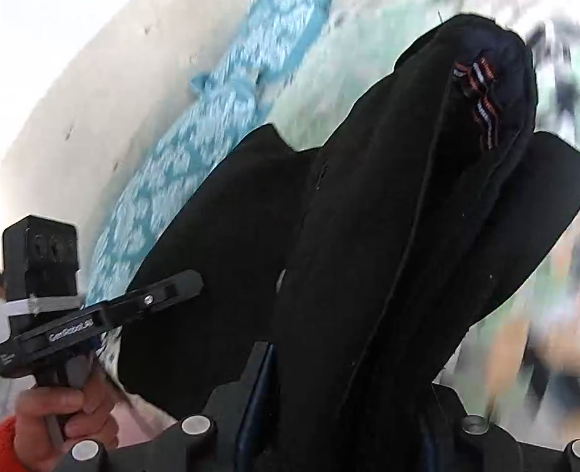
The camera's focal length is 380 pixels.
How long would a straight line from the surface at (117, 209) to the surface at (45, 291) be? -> Roughly 71.7 centimeters
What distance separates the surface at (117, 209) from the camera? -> Roughly 90.1 centimeters
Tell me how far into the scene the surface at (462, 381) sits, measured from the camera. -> Roughly 20.7 centimeters
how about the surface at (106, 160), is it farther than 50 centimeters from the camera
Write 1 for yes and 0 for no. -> 1
